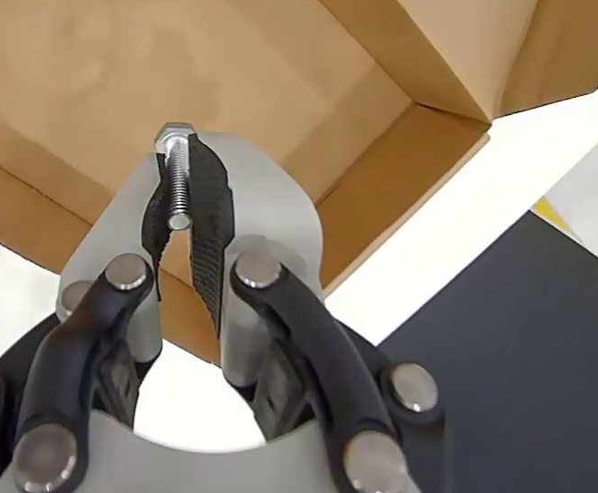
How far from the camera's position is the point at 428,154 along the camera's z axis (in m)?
0.268

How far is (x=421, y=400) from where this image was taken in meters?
0.078

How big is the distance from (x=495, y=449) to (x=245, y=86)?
85.8 cm

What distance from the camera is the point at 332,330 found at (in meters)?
0.082

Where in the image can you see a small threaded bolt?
(176, 188)

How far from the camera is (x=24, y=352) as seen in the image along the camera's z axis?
0.075m

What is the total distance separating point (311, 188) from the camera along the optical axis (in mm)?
309

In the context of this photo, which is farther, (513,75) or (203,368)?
(203,368)

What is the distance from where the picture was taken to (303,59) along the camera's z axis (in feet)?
0.843

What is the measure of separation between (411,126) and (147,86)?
0.171m

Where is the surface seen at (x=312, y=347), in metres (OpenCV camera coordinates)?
(0.001, 0.017, 0.079)

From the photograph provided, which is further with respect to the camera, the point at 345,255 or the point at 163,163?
the point at 345,255

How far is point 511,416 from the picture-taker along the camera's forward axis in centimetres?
89.7

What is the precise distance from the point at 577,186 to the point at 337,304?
124.4cm

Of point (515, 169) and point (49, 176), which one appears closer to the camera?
point (49, 176)

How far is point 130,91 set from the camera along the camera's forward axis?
23.7 cm

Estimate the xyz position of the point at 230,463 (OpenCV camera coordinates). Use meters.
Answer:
(-0.010, 0.029, 0.064)

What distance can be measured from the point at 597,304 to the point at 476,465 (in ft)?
1.185
